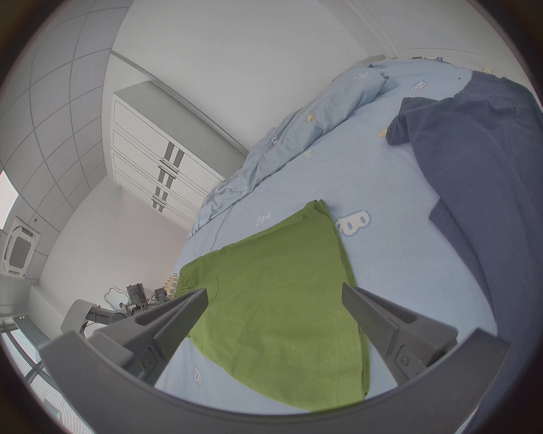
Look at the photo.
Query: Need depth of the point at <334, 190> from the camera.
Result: Roughly 242 millimeters.
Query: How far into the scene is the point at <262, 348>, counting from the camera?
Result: Looks like 144 millimeters.
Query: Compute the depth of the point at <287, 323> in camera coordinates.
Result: Its depth is about 156 millimeters.
